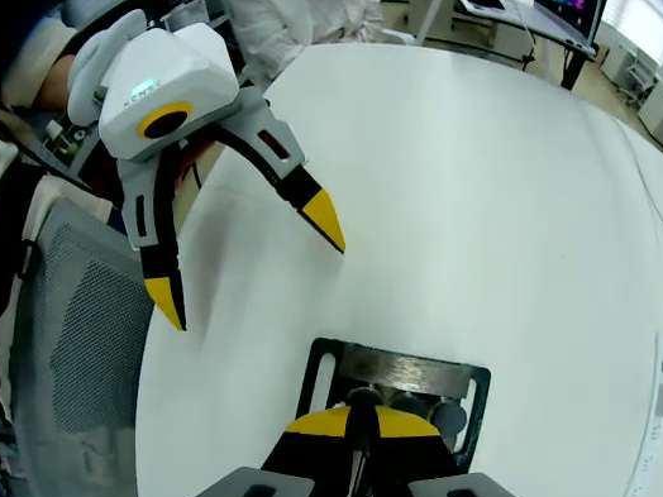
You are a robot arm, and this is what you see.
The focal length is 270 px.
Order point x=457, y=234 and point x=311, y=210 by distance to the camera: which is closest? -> point x=311, y=210
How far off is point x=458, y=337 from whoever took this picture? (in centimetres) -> 17.7
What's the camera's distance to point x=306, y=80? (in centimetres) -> 35.1
